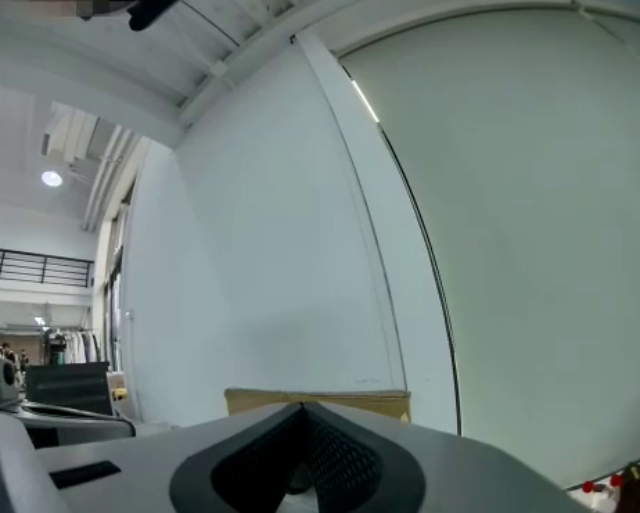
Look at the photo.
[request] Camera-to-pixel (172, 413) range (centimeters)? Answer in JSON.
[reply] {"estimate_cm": 78.1}
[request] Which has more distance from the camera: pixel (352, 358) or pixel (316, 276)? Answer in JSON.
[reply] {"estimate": "pixel (316, 276)"}
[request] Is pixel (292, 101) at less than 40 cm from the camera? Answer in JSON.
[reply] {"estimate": false}
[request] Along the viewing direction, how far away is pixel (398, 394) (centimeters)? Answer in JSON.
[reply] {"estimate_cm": 34.6}
